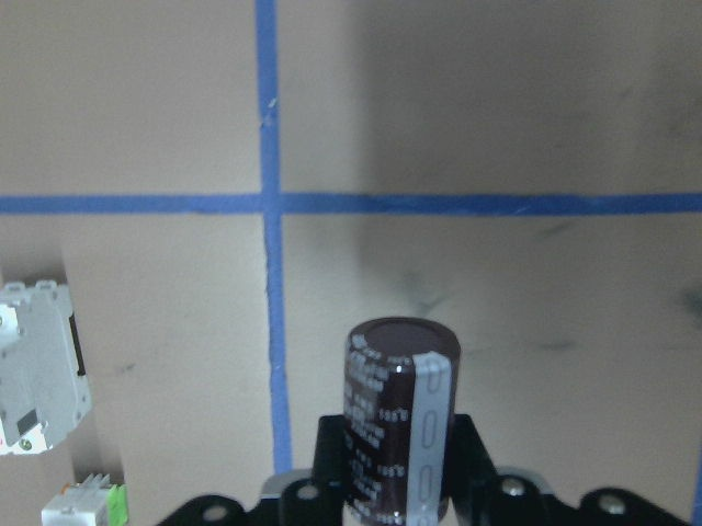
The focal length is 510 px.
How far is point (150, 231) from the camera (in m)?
0.253
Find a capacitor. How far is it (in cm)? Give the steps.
Pixel: (400, 369)
Opposite edges: (345, 420), (452, 423)
Span in pixels = sqrt((452 - 345)^2 + (423 - 420)^2) = 107 px
Physical span ≈ 2.8 cm
Distance from the camera = focal length * physical span / span in pixels = 510 * 2.8 / 107 = 13.3 cm
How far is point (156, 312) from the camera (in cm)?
26.3
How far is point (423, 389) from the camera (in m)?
0.123
